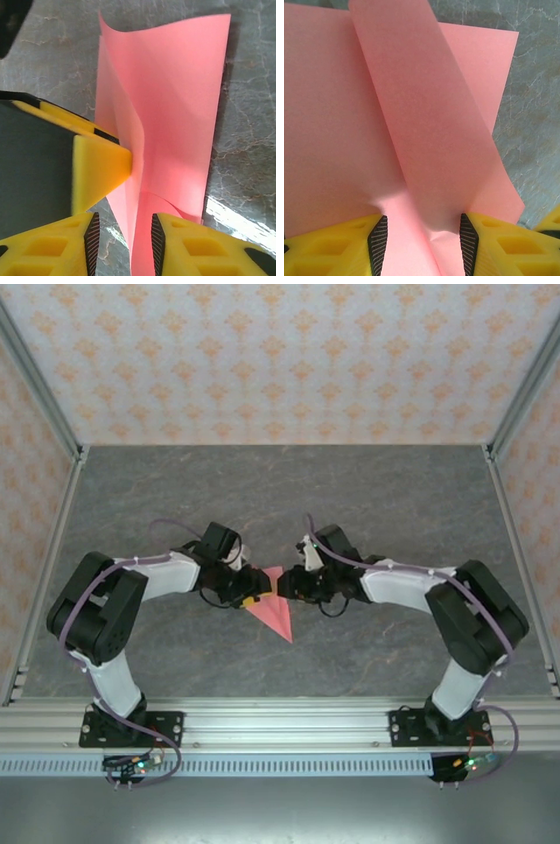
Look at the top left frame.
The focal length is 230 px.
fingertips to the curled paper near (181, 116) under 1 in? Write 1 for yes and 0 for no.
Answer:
0
